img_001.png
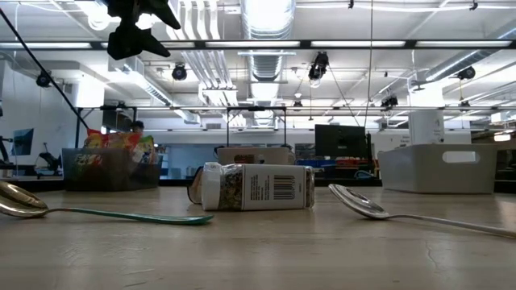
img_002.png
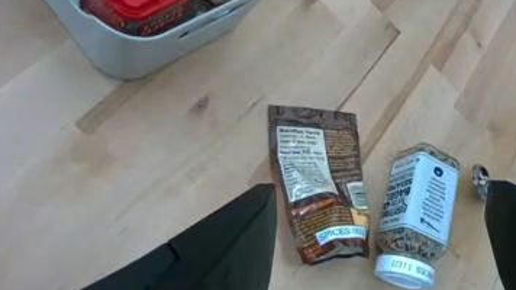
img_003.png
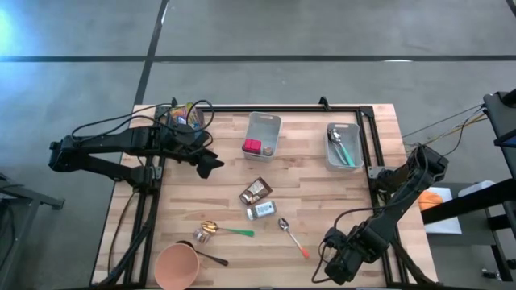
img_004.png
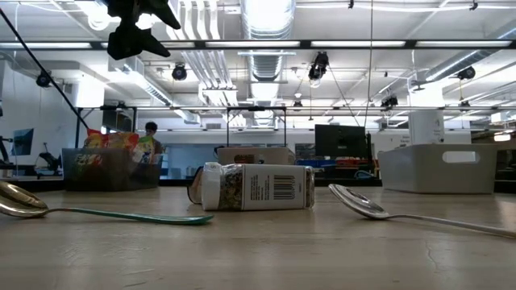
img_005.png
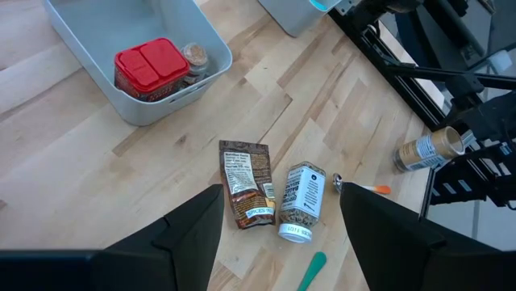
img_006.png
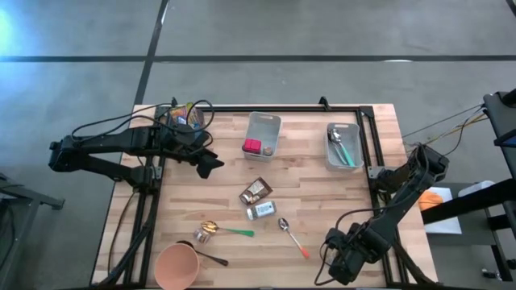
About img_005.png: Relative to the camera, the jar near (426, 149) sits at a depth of forty-nine centimetres.
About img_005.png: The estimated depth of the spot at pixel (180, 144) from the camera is thirty-four centimetres.
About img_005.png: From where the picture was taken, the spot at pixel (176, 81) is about twenty-eight centimetres away.
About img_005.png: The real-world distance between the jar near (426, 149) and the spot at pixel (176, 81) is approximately forty-six centimetres.
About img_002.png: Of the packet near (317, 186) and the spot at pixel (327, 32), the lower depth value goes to the packet near (317, 186).
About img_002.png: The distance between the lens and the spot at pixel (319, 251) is thirty-two centimetres.
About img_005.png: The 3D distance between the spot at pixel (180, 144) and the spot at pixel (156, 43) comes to twelve centimetres.
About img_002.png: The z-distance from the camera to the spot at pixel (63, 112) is thirty-two centimetres.
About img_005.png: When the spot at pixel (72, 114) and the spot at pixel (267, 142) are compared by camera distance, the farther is the spot at pixel (267, 142).
